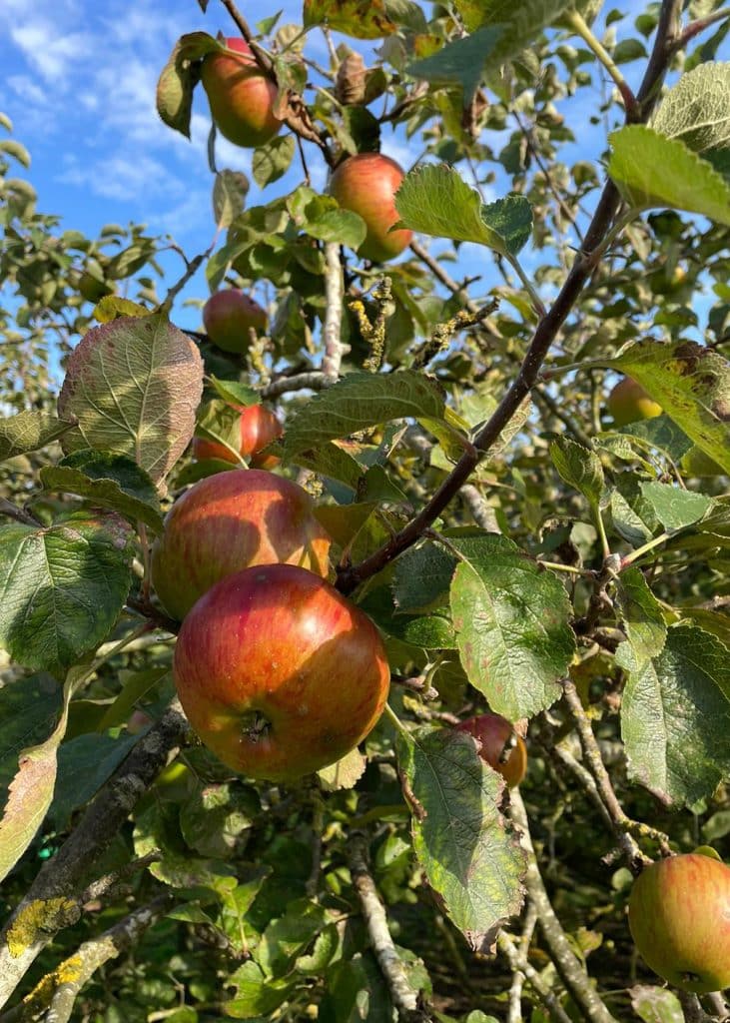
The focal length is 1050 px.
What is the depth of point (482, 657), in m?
0.363
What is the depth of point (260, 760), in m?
0.389
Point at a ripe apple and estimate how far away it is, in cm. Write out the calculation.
Position in the image: (281, 672)
Edge pixels: (207, 592), (351, 749)
Size in pixels = sqrt((351 - 207)^2 + (749 - 592)^2) = 213 px
Actual size ≈ 7.7 cm
Depth = focal length * actual size / size in pixels = 1050 * 7.7 / 213 = 38.0 cm
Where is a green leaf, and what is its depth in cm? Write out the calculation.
Position in the image: (461, 833)
Edge pixels: (430, 730), (491, 943)
Size in pixels = sqrt((491 - 430)^2 + (943 - 730)^2) = 222 px
Actual size ≈ 8.2 cm
Depth = focal length * actual size / size in pixels = 1050 * 8.2 / 222 = 38.8 cm
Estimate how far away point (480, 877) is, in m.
0.381
